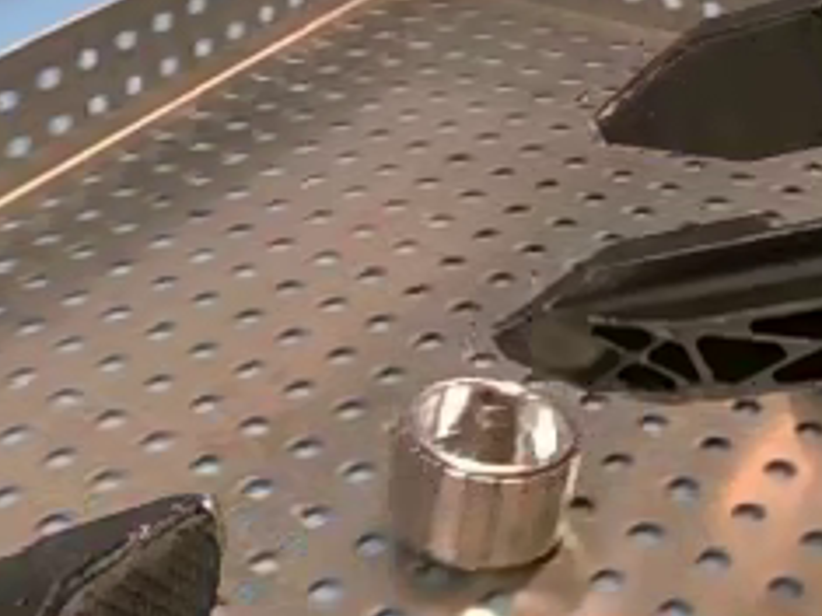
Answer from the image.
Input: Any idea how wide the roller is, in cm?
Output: around 3.5 cm
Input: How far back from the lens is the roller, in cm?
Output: around 25.7 cm
